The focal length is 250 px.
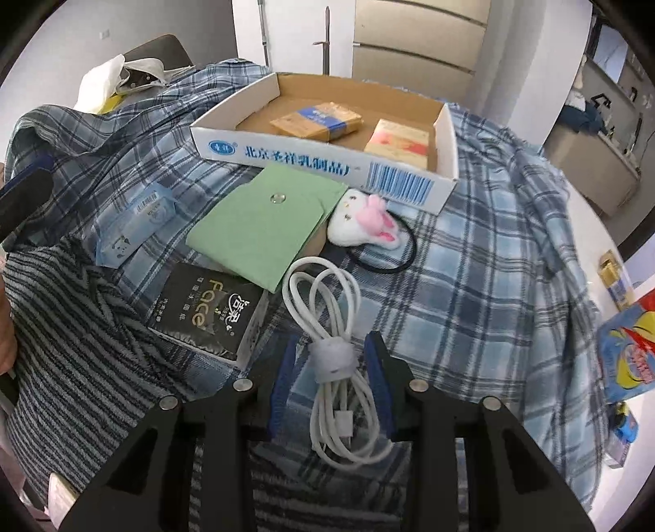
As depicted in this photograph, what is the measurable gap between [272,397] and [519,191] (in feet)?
0.955

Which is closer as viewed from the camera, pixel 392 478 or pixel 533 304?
pixel 392 478

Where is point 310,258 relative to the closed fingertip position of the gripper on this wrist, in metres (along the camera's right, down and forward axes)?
(-0.009, -0.044, 0.005)

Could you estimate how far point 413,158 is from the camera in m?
0.192

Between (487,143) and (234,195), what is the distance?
31.7 centimetres

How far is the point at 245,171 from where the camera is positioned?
0.214 m

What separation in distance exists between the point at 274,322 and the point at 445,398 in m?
0.105

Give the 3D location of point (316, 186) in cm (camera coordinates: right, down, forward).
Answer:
(-0.7, -6.1, 17.0)

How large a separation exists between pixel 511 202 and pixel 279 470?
29.0 centimetres

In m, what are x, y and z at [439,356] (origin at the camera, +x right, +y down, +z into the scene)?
(0.069, 0.050, 0.136)

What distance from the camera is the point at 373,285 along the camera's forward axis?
159 mm

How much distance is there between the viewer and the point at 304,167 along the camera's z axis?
19.4cm

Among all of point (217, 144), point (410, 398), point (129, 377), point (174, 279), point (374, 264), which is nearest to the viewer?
point (410, 398)

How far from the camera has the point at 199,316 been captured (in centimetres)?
12.2

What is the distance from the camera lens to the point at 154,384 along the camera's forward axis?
0.100 m

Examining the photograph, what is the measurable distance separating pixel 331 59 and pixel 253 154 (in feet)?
5.149

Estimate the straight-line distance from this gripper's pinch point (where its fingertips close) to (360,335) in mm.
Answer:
23

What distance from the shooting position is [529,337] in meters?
0.136

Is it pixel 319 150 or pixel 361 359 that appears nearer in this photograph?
pixel 361 359

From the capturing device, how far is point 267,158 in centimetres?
19.6

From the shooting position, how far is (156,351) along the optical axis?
122mm

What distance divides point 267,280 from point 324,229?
5.1cm

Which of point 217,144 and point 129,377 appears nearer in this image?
point 129,377

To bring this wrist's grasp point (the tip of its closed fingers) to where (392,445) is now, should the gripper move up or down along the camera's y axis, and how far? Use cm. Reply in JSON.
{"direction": "down", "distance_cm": 5.6}

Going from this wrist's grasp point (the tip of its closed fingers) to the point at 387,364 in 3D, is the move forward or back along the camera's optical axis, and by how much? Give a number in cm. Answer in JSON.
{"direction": "back", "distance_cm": 3.8}

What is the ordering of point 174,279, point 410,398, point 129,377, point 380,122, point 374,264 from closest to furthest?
point 410,398
point 129,377
point 174,279
point 374,264
point 380,122

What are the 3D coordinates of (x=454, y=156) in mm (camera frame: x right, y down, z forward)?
(106, -97, 173)
